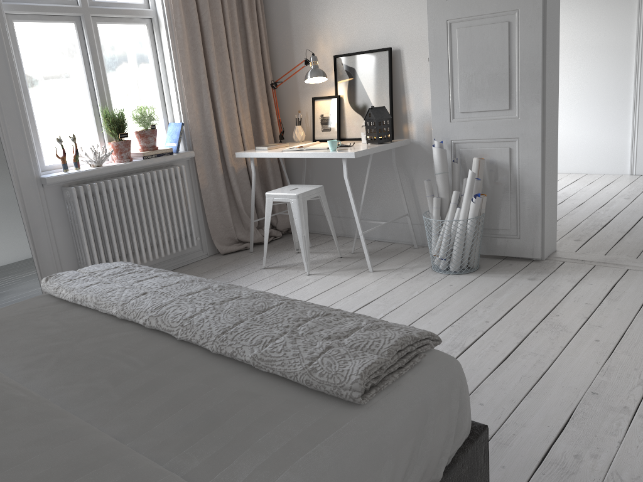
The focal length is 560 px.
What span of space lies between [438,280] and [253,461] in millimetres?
2476

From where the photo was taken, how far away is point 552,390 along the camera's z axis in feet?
6.82

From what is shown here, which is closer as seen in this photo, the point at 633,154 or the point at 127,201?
the point at 127,201

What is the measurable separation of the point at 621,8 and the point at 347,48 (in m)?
3.23

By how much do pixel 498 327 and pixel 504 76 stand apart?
1.53m

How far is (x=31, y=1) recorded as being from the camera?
3.28 m

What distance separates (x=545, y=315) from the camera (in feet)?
8.89

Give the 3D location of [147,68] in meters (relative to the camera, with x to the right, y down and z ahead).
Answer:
(-1.22, -1.20, 3.92)

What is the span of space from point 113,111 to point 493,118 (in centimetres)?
247

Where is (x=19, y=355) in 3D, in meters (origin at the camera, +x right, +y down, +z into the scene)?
(-0.82, 0.31, 1.50)

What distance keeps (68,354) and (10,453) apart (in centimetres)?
50

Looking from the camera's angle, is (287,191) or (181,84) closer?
(287,191)

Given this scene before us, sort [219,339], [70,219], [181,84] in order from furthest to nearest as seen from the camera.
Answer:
[181,84], [70,219], [219,339]

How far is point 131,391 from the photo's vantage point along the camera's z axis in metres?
1.25

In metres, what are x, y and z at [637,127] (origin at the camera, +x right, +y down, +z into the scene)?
(3.20, -1.13, 5.63)

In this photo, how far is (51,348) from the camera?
1.51 m

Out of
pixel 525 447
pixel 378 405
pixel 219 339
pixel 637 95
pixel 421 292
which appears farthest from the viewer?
pixel 637 95

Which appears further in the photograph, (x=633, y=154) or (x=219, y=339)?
(x=633, y=154)

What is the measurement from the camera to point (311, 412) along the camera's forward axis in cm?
113

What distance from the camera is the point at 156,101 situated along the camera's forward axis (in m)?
4.00

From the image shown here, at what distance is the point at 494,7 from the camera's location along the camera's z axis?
3.19 meters

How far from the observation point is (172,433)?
1.09m

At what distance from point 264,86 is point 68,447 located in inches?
149
